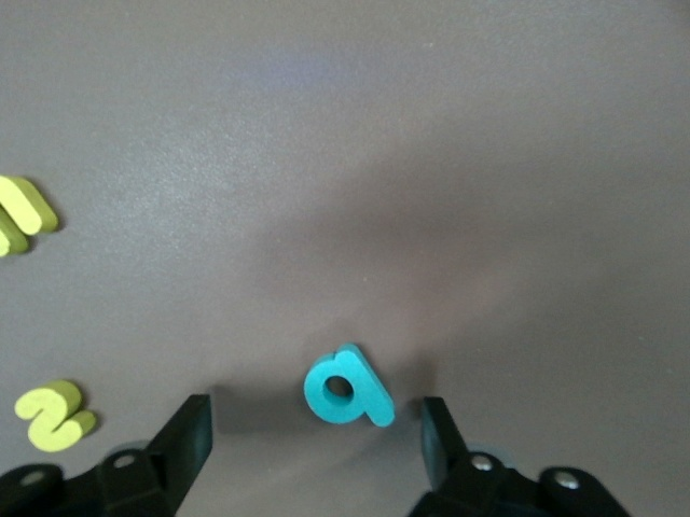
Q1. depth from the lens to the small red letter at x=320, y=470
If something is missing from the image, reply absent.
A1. absent

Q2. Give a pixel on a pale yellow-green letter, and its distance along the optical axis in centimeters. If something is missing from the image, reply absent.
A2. x=24, y=210, 14.0 centimetres

